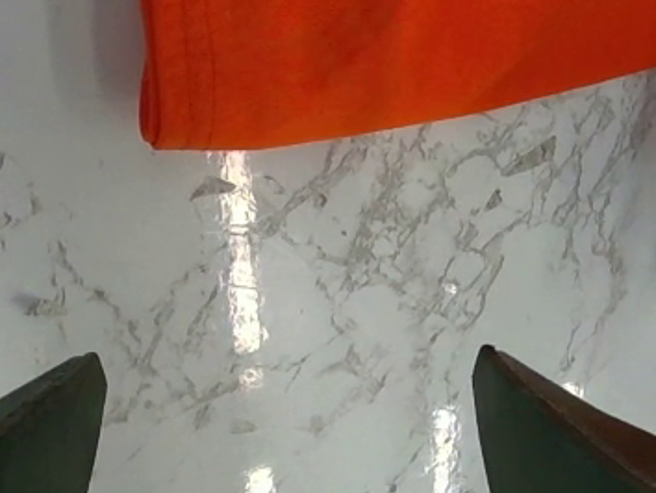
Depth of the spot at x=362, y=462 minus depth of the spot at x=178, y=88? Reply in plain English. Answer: The spot at x=362, y=462 sits deeper in the scene than the spot at x=178, y=88, by 4.4 inches.
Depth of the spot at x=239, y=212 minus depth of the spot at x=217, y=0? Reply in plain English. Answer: The spot at x=239, y=212 sits deeper in the scene than the spot at x=217, y=0, by 2.0 inches.
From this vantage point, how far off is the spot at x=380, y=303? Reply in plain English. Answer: The distance from the camera to the spot at x=380, y=303 is 10.7 inches.
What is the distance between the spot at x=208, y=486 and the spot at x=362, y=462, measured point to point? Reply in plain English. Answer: The straight-line distance between the spot at x=208, y=486 and the spot at x=362, y=462 is 2.6 inches.
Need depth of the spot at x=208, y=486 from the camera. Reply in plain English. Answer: The depth at the spot at x=208, y=486 is 10.5 inches.
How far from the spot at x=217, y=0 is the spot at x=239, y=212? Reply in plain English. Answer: As the crow flies, the spot at x=239, y=212 to the spot at x=217, y=0 is 2.8 inches.
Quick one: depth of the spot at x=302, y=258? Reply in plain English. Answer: The spot at x=302, y=258 has a depth from the camera of 9.9 inches.
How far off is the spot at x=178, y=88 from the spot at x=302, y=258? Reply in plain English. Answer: The segment joining the spot at x=302, y=258 and the spot at x=178, y=88 has a length of 3.4 inches.
